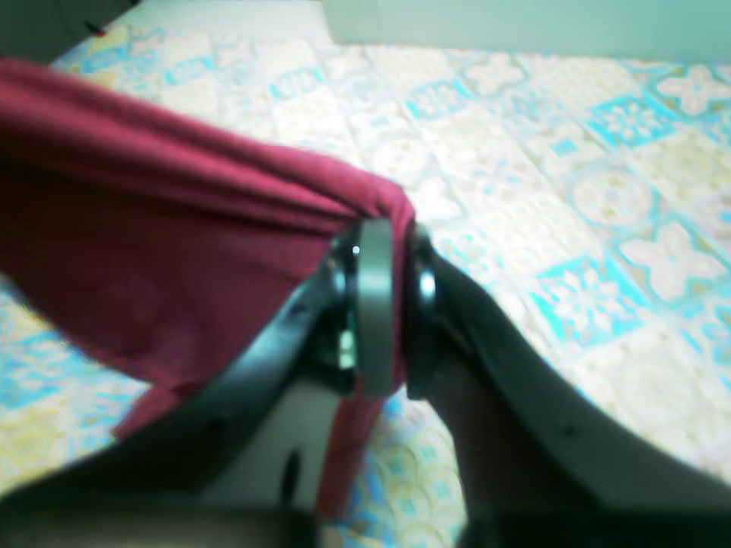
Tell me how much more distant the point at (99, 407) is than the point at (646, 370). Give it in centimetres. No need to be exact.
9
Please report the distance between the lens and the point at (518, 380). Give it in centimetres. No need to be exact.
6
From the camera, how far is the point at (610, 53), in centimetres? No need to be exact.
54
Is the point at (526, 367) nearer the camera than the point at (636, 132), or is it the reverse?
point at (526, 367)
